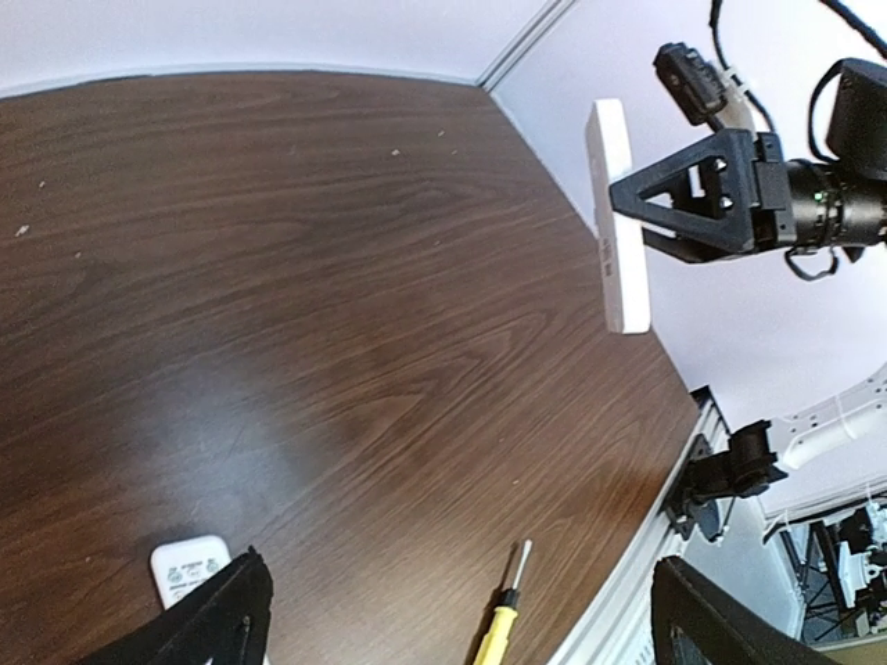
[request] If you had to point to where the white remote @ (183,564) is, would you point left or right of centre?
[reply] left
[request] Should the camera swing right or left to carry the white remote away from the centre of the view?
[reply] right
